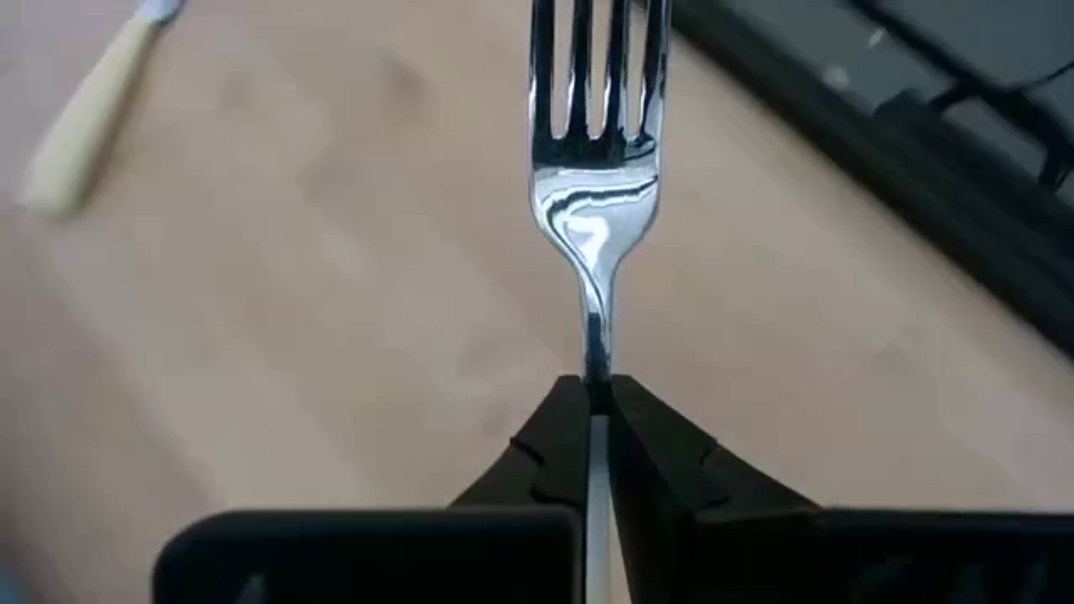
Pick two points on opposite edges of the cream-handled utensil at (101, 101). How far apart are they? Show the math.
Real size ≈ 2.7 cm
Endpoints: (77, 89), (128, 115)
Apparent size = √((128 − 77)² + (115 − 89)²) = 57 px
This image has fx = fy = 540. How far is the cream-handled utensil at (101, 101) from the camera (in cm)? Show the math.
Depth = focal length × real size / apparent size = 540 × 2.7 / 57 = 25.6 cm
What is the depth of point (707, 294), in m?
0.235
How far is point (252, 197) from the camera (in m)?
0.250
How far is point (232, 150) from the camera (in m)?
0.257
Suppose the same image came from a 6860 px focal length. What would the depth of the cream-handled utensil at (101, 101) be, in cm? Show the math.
Depth = focal length × real size / apparent size = 6860 × 2.7 / 57 = 324.9 cm
